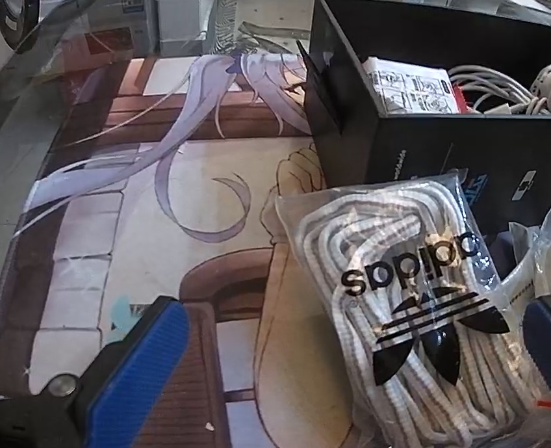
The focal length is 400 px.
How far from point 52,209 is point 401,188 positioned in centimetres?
17.4

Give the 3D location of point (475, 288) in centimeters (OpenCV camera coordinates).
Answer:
(6.3, 2.2, 11.4)

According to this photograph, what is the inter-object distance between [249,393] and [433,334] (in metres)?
0.07

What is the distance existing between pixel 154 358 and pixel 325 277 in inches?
2.37

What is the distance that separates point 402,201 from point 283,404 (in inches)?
3.29

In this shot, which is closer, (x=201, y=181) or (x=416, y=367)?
(x=416, y=367)

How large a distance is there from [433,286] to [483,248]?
0.072 ft

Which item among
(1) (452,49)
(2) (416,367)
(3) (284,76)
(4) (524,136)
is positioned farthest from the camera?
(3) (284,76)

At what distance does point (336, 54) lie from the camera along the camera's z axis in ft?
0.53

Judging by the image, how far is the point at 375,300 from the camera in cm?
12.0

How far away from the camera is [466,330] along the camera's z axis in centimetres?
11.1

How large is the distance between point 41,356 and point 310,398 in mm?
111

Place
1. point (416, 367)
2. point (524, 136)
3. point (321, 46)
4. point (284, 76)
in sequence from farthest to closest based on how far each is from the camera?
point (284, 76) > point (321, 46) > point (524, 136) > point (416, 367)

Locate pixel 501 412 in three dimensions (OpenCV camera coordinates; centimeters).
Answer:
(6.8, 6.3, 10.3)

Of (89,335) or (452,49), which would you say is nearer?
(89,335)

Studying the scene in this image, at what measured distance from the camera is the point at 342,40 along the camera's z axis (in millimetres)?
154

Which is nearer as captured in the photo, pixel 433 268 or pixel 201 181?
pixel 433 268

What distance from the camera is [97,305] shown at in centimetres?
15.7

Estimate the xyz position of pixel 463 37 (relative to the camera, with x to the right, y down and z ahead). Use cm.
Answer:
(11.6, -11.8, 21.1)

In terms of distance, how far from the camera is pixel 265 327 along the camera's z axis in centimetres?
15.4

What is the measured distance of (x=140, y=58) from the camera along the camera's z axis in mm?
294

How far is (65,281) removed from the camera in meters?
0.16

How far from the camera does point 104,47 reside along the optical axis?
1.021 feet
